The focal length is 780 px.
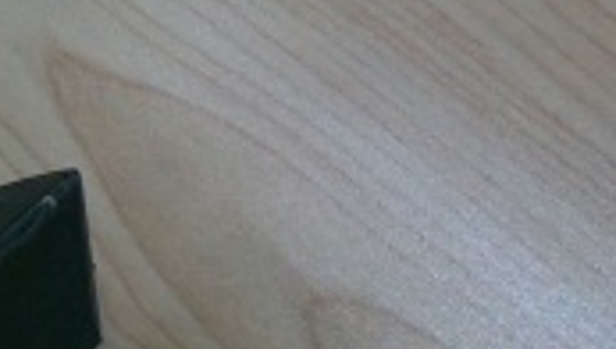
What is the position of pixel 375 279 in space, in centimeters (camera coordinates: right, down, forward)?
(1.0, 1.5, 11.1)

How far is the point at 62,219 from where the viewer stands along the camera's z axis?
0.268 feet

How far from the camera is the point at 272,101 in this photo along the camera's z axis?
123 mm

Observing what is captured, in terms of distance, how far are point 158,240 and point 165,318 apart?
0.038ft

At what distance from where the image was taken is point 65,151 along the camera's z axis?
0.122 m

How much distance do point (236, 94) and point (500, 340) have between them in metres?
0.055

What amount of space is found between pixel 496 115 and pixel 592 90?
16 mm

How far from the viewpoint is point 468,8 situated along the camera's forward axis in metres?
0.126

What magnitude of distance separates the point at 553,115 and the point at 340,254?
0.131 ft

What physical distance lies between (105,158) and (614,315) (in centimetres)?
7.8

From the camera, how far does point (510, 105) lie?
119mm

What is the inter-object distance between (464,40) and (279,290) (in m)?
0.050

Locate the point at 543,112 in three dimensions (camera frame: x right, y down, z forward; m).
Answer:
(0.037, -0.010, 0.118)

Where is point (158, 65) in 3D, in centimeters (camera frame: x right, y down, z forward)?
(-2.3, -1.7, 12.7)

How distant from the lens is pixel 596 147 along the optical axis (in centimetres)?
11.5

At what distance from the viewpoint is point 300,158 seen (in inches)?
4.67

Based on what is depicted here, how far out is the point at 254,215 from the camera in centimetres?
11.6

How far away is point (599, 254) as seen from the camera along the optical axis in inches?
4.29
